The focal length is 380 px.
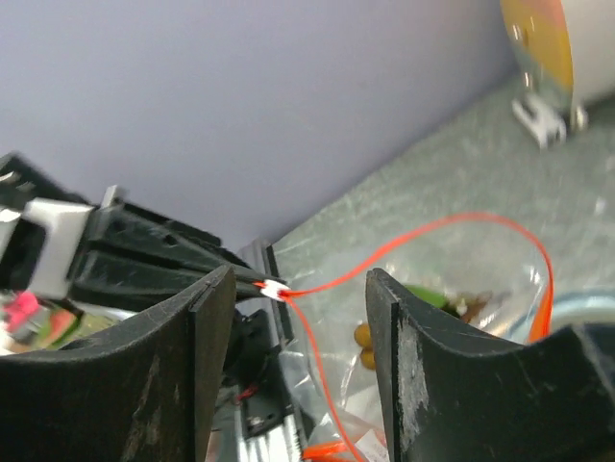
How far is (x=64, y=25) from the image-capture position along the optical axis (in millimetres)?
519

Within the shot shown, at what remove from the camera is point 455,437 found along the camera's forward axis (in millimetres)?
63

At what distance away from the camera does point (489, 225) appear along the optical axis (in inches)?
20.17

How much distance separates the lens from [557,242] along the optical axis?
1.460 ft

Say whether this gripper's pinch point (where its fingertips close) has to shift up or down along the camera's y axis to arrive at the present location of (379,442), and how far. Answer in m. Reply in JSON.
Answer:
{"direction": "down", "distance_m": 0.219}

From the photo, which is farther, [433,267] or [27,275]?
[433,267]

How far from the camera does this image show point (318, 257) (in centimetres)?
66.4

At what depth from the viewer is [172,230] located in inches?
11.05

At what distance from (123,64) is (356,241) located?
450 millimetres

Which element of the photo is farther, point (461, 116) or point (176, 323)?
point (461, 116)

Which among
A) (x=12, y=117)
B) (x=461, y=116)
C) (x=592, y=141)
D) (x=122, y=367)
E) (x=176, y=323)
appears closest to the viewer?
(x=122, y=367)

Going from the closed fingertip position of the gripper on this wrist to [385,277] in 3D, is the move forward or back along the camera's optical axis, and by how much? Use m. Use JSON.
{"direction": "back", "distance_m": 0.022}

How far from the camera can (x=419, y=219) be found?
23.18 inches

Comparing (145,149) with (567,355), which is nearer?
(567,355)

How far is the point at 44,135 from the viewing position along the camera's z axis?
594mm

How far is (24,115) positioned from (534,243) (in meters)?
0.75

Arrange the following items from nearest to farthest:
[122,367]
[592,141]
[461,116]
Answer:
[122,367] < [592,141] < [461,116]

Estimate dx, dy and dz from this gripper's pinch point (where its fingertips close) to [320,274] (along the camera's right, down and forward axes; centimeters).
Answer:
(1.3, 6.1, 48.5)

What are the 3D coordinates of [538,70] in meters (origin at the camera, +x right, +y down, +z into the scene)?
(0.315, -0.222, 0.526)

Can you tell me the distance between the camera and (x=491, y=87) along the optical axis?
0.71m

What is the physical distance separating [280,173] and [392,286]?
0.62 metres

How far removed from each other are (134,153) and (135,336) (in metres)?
0.64

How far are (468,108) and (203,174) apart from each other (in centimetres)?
50.2

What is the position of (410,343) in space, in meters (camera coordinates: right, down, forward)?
(0.021, 0.025, 0.082)

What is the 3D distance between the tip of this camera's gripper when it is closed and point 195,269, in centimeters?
12.7

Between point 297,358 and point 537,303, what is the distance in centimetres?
32.1

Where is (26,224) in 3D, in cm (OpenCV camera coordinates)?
(-16.5, -0.2, 21.4)
